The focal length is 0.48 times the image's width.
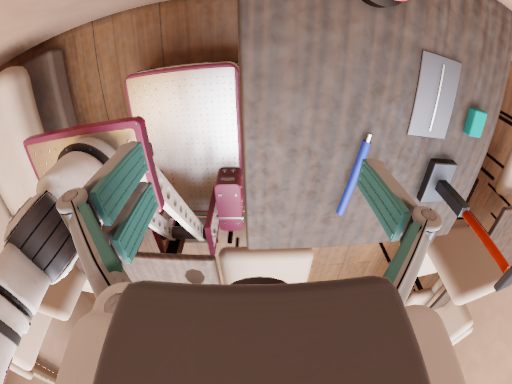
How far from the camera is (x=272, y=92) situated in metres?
0.474

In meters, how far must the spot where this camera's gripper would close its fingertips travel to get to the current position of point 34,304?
0.325

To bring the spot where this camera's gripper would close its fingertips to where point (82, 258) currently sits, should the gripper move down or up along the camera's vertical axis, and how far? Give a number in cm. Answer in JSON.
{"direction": "down", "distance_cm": 3.1}

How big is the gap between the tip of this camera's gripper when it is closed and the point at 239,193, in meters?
0.965

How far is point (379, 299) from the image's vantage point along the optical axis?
2.0cm

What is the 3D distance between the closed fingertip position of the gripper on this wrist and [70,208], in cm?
9.3

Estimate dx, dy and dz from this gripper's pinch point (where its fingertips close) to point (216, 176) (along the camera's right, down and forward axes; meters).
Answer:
(-0.200, -0.068, 1.094)

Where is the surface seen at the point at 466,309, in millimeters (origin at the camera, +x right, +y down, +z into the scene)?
(1507, 841, 1133)

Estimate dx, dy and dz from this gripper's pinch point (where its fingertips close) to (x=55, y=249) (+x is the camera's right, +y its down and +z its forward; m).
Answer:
(-0.274, 0.089, 0.115)

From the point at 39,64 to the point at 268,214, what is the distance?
4.998ft

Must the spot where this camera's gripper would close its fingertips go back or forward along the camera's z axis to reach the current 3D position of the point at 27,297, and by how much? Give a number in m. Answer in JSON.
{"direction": "forward", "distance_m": 0.053}

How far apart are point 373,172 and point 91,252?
125 millimetres

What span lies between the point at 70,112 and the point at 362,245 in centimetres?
239.1

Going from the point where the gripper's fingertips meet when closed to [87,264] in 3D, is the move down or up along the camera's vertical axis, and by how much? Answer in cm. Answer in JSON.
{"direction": "down", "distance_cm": 3.2}

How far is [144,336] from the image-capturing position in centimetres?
1.8

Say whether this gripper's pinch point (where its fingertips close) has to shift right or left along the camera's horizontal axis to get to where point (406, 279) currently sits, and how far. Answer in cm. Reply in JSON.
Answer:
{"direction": "right", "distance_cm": 4.9}

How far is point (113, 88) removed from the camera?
1.145m

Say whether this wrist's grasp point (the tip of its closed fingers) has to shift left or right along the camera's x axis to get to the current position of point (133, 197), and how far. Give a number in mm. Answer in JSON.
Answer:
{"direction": "left", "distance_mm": 65}

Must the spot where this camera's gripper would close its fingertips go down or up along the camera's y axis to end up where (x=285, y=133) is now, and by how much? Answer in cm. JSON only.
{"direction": "up", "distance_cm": 11.9}

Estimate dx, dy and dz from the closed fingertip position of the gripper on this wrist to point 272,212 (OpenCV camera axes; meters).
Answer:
(0.046, 0.067, 0.528)
